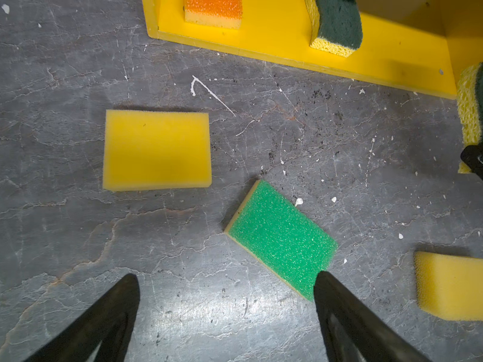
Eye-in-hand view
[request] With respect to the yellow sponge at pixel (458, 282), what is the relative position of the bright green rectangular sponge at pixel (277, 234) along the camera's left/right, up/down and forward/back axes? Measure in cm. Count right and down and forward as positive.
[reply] -24.2, -6.9, -4.0
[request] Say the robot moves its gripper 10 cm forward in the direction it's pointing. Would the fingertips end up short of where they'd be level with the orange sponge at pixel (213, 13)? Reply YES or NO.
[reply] YES
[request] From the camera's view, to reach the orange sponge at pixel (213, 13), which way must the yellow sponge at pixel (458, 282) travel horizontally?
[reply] left
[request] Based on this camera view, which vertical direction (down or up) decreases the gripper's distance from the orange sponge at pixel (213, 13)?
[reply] up
